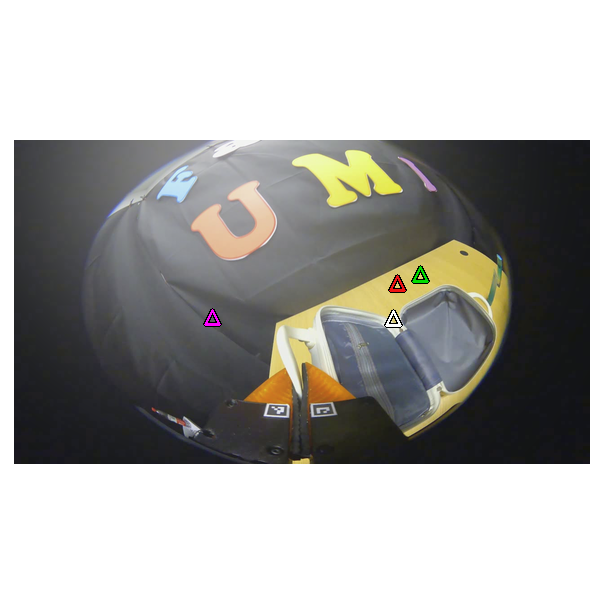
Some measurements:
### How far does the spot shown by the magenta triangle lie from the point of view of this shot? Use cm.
About 59.9 cm from the camera.

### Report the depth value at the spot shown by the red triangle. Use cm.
Depth: 43.4 cm.

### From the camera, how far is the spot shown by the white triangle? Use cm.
About 35.2 cm.

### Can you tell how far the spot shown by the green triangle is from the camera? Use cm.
About 39.5 cm.

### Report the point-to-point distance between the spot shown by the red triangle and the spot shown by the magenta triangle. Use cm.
Somewhere around 80.1 cm.

